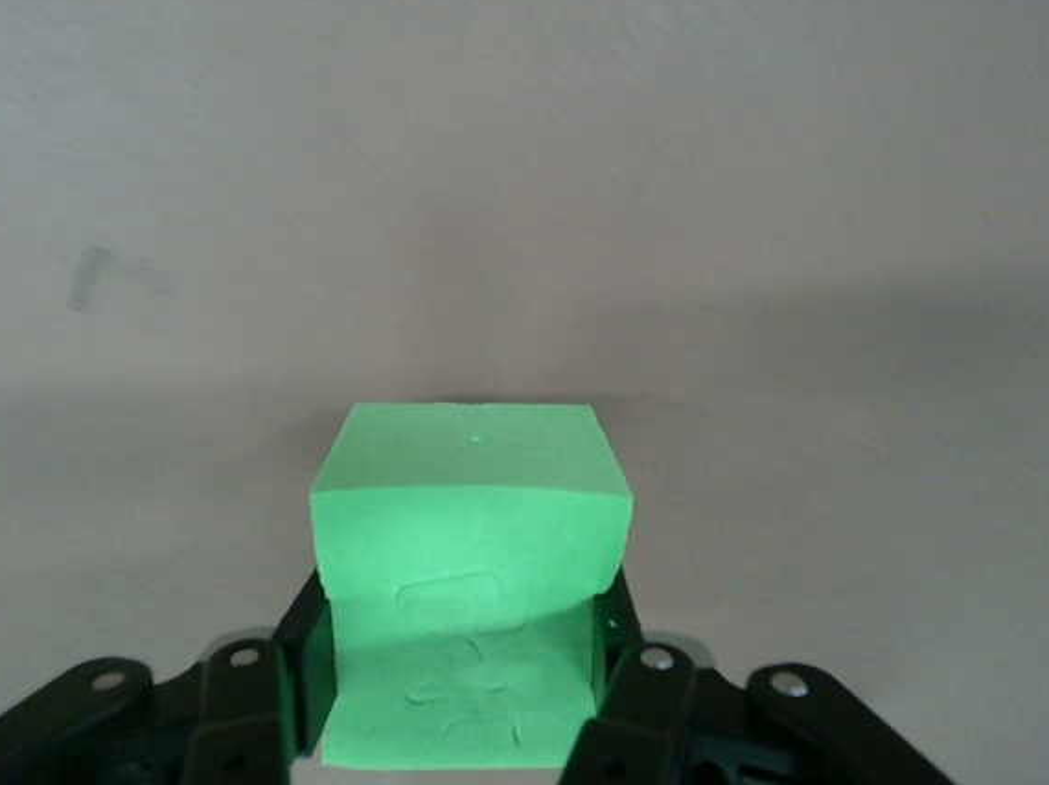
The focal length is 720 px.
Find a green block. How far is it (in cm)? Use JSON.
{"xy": [468, 523], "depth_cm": 13.4}
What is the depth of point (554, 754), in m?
0.14
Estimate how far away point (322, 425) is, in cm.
21.3
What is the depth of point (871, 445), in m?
0.22
